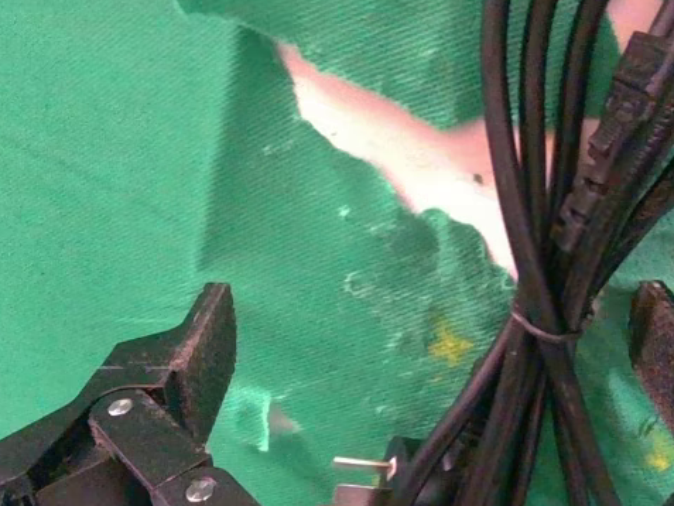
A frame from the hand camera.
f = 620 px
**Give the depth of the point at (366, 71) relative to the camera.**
160 mm

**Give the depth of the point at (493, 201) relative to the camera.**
160 mm

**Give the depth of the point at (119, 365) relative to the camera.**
124 mm

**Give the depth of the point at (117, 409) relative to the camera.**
107 mm

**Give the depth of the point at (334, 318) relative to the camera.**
192 mm

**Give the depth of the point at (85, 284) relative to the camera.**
230 mm

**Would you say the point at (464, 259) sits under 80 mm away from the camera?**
no

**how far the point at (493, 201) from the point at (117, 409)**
103 mm

